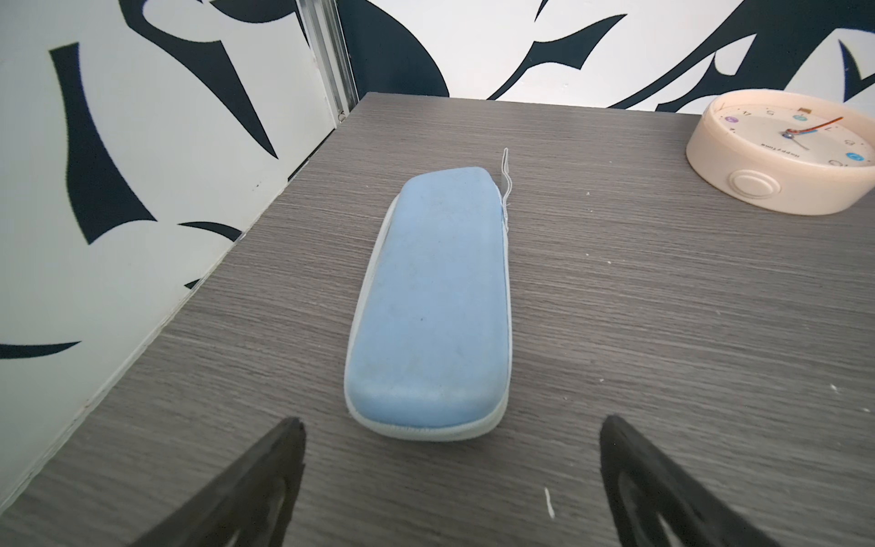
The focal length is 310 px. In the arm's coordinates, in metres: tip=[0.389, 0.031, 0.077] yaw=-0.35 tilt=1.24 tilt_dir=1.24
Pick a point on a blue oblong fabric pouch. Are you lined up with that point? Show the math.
Blue oblong fabric pouch: at (429, 352)
Going straight down, the gripper lands at: (445, 486)
Error right in the image ≈ -0.006 m
Error up in the image ≈ 0.042 m
Image right, in the arm's axes = (cos(yaw), sin(yaw)) = (cos(-0.35), sin(-0.35)) = (0.939, -0.343)
Image up, in the arm's axes = (-sin(yaw), cos(yaw)) = (0.343, 0.939)
Move = error right * image right + error up * image up = -0.006 * (0.939, -0.343) + 0.042 * (0.343, 0.939) = (0.009, 0.041) m
Target = tip + move = (0.389, 0.031) + (0.009, 0.041) = (0.398, 0.072) m
Length of the move = sqrt(0.009^2 + 0.041^2) = 0.042 m
Lined up (within 0.02 m)? 0.042 >= 0.02, so no
